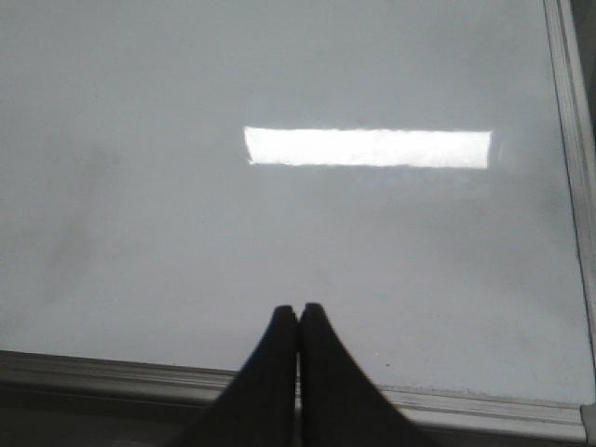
How much do the fingers need to go left or right to get in line with the whiteboard at x=216, y=163?

2.2 in left

So how far away from us is the whiteboard at x=216, y=163 in this picture?

12.6 in

